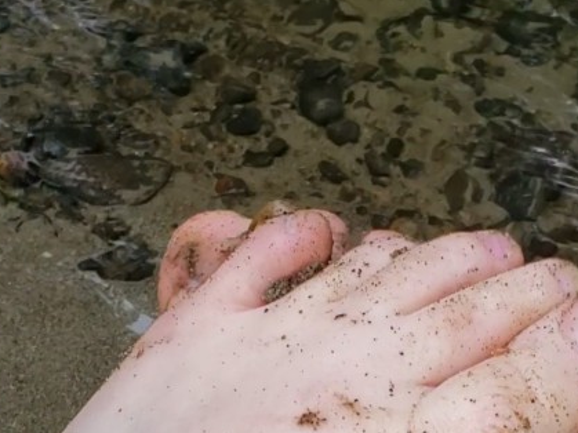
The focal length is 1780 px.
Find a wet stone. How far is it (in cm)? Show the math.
Pixel: (106, 178)
Opposite edges: (42, 177), (168, 178)
Span in pixels = √((168 − 42)² + (178 − 177)²) = 126 px
Physical span ≈ 4.8 cm
Depth = focal length × physical span ÷ span in pixels = 1780 × 4.8 ÷ 126 = 67.8 cm
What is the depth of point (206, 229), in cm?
60.2
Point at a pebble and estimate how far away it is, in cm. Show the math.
Pixel: (123, 262)
Opposite edges: (79, 265), (155, 261)
Span in pixels = √((155 − 79)² + (265 − 261)²) = 76 px
Physical span ≈ 2.8 cm
Depth = focal length × physical span ÷ span in pixels = 1780 × 2.8 ÷ 76 = 65.6 cm
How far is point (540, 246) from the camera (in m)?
0.667
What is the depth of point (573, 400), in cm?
53.0
